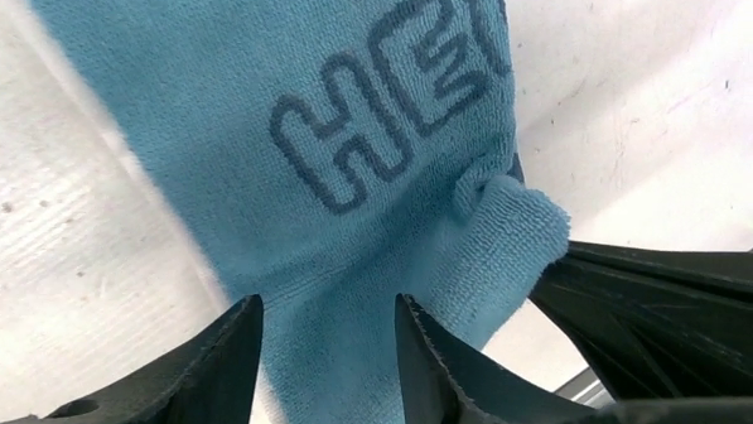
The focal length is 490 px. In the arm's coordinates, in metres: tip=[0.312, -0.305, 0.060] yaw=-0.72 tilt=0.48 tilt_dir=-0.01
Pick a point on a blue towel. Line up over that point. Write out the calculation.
Blue towel: at (300, 68)
Spot straight below the gripper: (298, 241)
Error right in the image ≈ 0.003 m
Error up in the image ≈ 0.060 m
Image right, in the arm's axes = (cos(yaw), sin(yaw)) = (cos(-0.72), sin(-0.72)) = (0.752, -0.659)
Image up, in the arm's axes = (-sin(yaw), cos(yaw)) = (0.659, 0.752)
Move = error right × image right + error up × image up = 0.003 × (0.752, -0.659) + 0.060 × (0.659, 0.752) = (0.042, 0.043) m
New position = tip + move = (0.312, -0.305) + (0.042, 0.043) = (0.354, -0.262) m
Distance to move = √(0.042² + 0.043²) = 0.060 m
Lined up already (within 0.02 m)? 0.060 ≥ 0.02, so no
